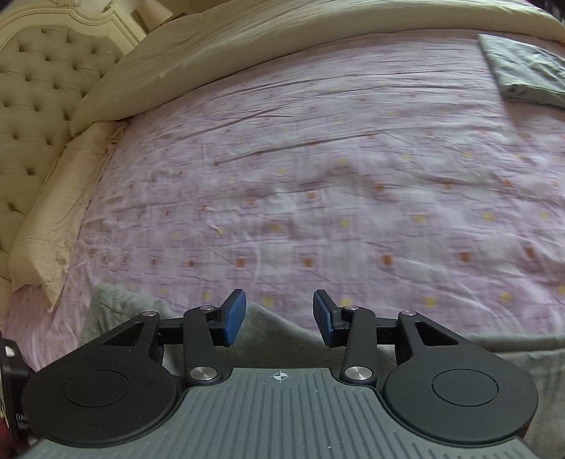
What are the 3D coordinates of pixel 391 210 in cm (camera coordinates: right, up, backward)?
(12.0, 2.7, -26.7)

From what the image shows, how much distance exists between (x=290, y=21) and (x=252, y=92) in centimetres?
25.3

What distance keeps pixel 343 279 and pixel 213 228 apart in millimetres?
191

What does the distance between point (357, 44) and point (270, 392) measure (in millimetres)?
642

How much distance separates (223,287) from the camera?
1.002 ft

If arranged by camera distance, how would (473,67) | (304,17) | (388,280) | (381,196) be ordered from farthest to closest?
(304,17)
(473,67)
(381,196)
(388,280)

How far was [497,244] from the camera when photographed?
0.656 ft

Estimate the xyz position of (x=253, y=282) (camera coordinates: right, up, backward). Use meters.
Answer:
(-0.030, -0.052, -0.293)

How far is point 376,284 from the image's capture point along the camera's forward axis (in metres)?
0.24

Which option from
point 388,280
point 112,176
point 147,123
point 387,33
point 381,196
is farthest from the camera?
point 147,123

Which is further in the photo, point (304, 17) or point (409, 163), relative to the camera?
point (304, 17)

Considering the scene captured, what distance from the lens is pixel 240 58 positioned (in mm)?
558

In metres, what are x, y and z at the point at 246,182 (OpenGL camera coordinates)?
(-0.048, 0.076, -0.369)

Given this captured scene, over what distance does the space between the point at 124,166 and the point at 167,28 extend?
86.2cm

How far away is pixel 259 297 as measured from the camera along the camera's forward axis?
28.1cm

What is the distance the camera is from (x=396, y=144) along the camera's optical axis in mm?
301

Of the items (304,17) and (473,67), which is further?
(304,17)

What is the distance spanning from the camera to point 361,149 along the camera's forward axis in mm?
317

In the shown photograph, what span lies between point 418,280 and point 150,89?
2.759ft

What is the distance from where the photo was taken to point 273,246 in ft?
1.00

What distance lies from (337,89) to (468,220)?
0.31 m

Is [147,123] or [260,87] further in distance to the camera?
[147,123]

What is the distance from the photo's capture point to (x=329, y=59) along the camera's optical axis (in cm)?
46.3
